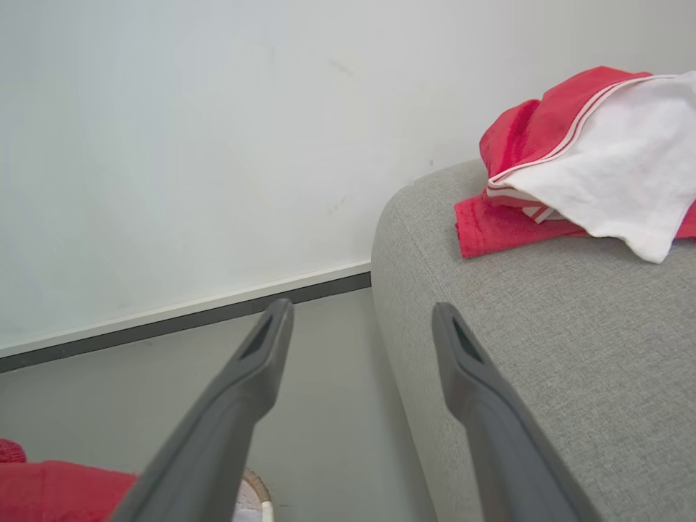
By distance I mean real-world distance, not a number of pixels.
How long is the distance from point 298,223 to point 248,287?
188mm

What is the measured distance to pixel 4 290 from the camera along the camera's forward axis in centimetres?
71.8

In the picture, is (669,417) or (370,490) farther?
(370,490)

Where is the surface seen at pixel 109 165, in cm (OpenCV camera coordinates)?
(-40.0, -15.9, 62.0)

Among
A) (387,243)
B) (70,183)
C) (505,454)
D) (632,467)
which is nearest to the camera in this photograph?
(505,454)

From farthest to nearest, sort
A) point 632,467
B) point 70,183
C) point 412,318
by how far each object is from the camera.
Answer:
point 70,183 > point 412,318 > point 632,467

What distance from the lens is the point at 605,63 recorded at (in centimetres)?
60.4

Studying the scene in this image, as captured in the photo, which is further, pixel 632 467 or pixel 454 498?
pixel 454 498

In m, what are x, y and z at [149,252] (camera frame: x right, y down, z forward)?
(-0.387, -0.016, 0.713)

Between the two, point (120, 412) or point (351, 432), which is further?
point (120, 412)

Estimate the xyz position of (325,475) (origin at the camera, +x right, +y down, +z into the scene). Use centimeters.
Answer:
(-3.3, 30.6, 48.4)

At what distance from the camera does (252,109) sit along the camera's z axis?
1.968 ft

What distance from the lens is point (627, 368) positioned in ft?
0.551

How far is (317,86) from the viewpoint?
592 millimetres

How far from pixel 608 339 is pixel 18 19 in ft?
2.547

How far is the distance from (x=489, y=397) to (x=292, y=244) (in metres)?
0.686

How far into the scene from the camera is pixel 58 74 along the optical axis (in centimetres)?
54.4

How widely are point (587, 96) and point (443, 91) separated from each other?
1.331 feet

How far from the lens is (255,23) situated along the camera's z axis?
0.539 m

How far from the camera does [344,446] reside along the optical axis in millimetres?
515

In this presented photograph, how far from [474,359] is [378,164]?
62.1 centimetres

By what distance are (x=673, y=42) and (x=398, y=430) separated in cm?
81.8

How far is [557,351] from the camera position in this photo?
19.2 cm
